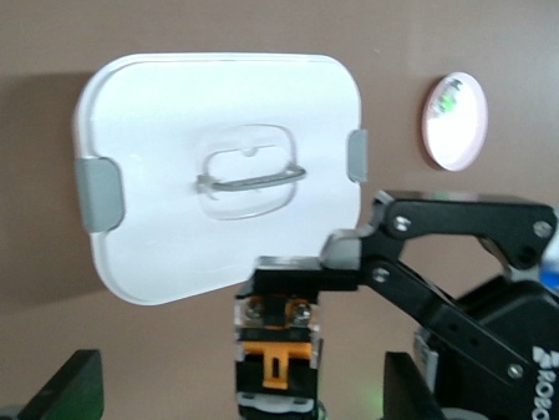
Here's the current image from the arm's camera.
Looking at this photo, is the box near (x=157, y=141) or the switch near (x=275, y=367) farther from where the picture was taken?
The box.

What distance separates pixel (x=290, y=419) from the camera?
~16.0 cm.

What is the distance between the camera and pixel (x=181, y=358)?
~67.1 cm.

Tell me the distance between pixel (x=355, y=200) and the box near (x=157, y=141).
~26.8 cm.

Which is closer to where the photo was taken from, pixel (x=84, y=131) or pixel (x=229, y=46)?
Pixel (x=84, y=131).

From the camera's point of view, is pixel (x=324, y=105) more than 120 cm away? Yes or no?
No.

